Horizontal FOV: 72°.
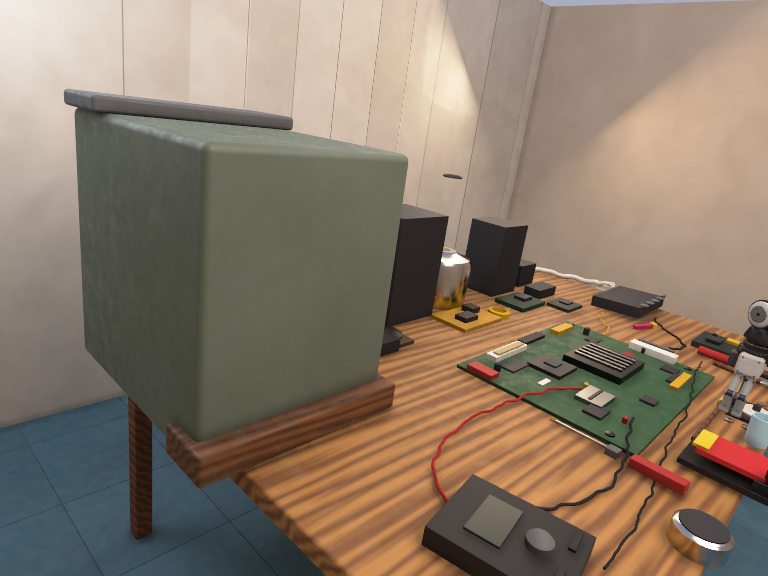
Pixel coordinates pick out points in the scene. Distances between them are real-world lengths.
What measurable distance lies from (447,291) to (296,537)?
1.450 m

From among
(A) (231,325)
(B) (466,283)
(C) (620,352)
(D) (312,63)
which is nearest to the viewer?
(A) (231,325)

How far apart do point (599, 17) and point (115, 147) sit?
4.166 metres

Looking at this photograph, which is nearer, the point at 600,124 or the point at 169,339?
the point at 169,339

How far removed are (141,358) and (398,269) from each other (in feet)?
3.353

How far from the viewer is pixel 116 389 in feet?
8.959

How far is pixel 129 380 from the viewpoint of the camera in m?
1.363

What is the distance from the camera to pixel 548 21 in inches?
175.58

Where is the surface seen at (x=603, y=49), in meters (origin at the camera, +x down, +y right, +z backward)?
(-1.885, 1.735, -4.186)

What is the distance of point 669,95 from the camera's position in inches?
153.89

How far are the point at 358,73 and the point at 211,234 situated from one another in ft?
8.255

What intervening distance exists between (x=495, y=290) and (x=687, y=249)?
2156mm

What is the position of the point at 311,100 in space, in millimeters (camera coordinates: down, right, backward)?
(-1072, -415, -3028)

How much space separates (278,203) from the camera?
1.088 m

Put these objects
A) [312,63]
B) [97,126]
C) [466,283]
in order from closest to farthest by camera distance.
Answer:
1. [97,126]
2. [466,283]
3. [312,63]

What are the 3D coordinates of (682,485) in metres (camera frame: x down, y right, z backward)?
(0.487, 0.735, -1.305)

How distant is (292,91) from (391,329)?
64.36 inches

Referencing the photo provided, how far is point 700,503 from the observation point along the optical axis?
4.275ft

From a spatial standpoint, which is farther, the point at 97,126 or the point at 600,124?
the point at 600,124

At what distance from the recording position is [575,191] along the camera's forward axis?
14.747ft

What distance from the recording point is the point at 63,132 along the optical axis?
2.208 metres

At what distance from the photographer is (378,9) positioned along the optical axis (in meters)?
3.165

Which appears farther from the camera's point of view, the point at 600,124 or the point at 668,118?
the point at 600,124
